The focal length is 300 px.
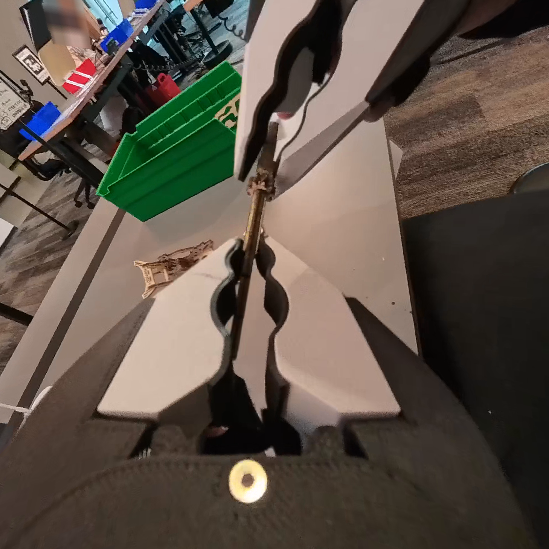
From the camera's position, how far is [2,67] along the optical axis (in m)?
4.435

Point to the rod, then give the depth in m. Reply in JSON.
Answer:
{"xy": [254, 218], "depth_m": 0.139}

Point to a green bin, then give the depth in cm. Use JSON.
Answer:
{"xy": [170, 160], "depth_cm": 48.3}

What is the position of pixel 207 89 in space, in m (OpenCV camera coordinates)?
(-0.136, -0.368, 0.587)

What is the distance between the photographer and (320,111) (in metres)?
0.141

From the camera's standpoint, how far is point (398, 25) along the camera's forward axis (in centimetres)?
12.5

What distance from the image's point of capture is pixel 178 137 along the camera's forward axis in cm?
65.5

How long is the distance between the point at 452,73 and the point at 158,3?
301.4 cm

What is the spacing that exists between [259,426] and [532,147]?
1269 millimetres

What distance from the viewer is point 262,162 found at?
15.4 cm

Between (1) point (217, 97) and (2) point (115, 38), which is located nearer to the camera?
(1) point (217, 97)

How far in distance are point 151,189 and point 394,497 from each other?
1.891 feet

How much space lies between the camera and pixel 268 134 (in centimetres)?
15.8

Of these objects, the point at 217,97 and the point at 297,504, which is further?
the point at 217,97

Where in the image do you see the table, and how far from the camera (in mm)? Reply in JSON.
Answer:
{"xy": [339, 222], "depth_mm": 355}

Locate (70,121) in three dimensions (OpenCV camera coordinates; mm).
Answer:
(-1360, -1014, 1884)

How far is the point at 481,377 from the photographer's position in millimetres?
222

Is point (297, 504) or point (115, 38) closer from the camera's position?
point (297, 504)

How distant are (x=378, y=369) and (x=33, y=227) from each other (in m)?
4.819

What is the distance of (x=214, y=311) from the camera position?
8.9cm
